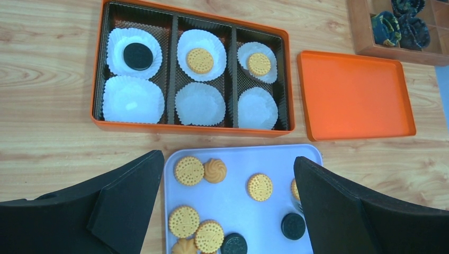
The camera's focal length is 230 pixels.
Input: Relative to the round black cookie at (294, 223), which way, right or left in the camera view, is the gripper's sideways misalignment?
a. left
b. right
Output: a
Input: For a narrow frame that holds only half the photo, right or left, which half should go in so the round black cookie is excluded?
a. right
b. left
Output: b
